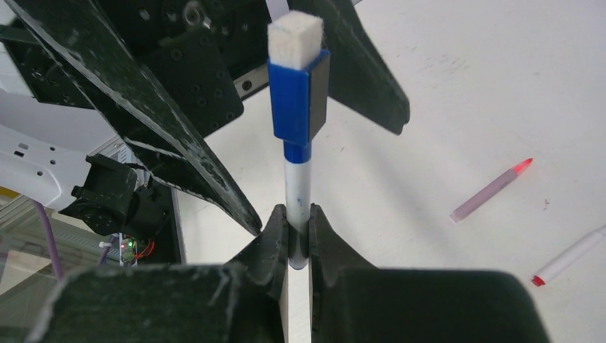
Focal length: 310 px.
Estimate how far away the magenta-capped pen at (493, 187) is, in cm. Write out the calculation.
True size ≈ 10.6 cm
Edge pixels: (453, 219), (532, 158)
Size in the image = √((532 − 453)² + (219 − 158)²) = 100 px
Depth = focal length × true size ÷ size in the image = 310 × 10.6 ÷ 100 = 32.9 cm
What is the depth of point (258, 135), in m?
0.515
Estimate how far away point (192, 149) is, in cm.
10.6
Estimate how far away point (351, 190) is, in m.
0.395
